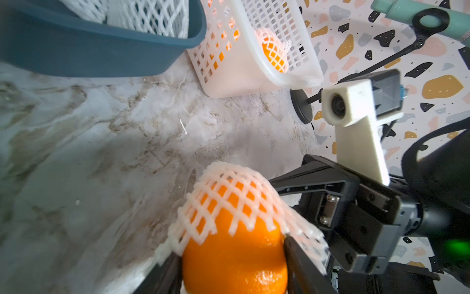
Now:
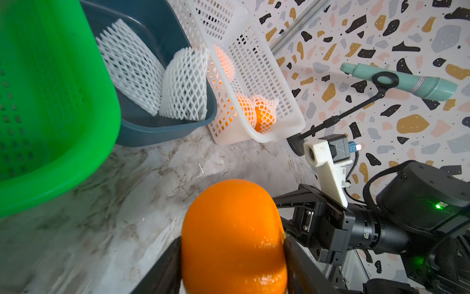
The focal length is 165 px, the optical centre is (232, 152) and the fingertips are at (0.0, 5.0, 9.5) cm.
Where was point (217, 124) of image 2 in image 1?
[206, 61]
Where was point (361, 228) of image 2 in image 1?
[409, 216]
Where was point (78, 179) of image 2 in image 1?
out of view
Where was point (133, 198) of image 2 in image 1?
[55, 167]
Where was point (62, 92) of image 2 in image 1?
out of view
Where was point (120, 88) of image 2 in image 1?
out of view
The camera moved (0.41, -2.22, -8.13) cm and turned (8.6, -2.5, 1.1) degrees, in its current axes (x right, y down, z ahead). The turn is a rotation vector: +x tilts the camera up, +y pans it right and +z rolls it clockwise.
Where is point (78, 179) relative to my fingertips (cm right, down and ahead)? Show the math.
Same point in image 1: out of view, so can't triangulate
Depth by eye ≈ 9.6 cm
Right of the camera ≈ -9.0 cm
Down from the camera ≈ 1.4 cm
From the fingertips = (right, down, depth) - fingertips = (-9.0, 1.4, 9.6) - (0.0, 5.0, 9.5) = (-9.0, -3.6, 0.1) cm
Is that point where the fingertips would close? no
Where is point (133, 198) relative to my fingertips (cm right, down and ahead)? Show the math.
Same point in image 1: (55, 167)
Lens distortion: small
Without the rotation = (55, 167) rotated by (-8.6, 2.5, -1.1) degrees = (66, 195)
Disparity in x = 66 - 133 = -67 px
Pixels from centre = 66 - 232 = -166 px
Depth = (focal length · move right - pixels from centre · move ahead) / disparity = (165 · 0.41 - (-166) · (-8.13)) / (-67) = (67.65 - 1349.58) / (-67) = -1281.93 / (-67) = 19.1 cm
Right of the camera ≈ -11.4 cm
Down from the camera ≈ 5.0 cm
From the fingertips = (right, down, depth) - fingertips = (-11.4, 5.0, 19.1) - (0.0, 5.0, 9.5) = (-11.4, 0.0, 9.6) cm
Is that point where the fingertips would close? no
